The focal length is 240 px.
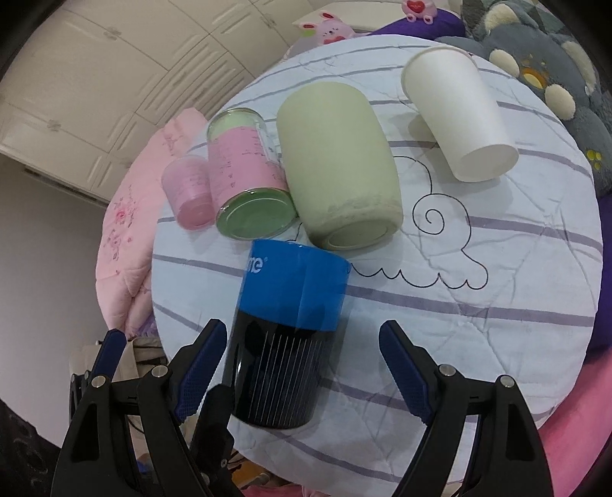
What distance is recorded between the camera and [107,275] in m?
0.767

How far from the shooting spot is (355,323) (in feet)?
0.501

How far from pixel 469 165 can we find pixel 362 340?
13.4cm

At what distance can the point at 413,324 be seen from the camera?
134 millimetres

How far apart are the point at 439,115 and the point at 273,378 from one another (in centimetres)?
18.6

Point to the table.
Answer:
[516, 268]

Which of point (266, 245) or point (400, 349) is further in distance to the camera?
point (266, 245)

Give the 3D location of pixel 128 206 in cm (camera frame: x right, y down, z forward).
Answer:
(-84.2, -26.9, 89.6)

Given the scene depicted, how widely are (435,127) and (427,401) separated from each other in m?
0.156

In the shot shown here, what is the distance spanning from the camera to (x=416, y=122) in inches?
6.35

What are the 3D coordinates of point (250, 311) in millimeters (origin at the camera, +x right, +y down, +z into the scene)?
(-27, 26, 121)

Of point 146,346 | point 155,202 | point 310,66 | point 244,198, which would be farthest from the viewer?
point 155,202

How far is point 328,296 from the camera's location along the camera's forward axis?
12.7 cm

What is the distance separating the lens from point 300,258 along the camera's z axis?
120mm

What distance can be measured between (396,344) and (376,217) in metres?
0.064

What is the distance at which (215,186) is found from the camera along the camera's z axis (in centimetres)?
16.9

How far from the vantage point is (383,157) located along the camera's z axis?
122 mm

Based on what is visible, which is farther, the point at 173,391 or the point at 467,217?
the point at 467,217
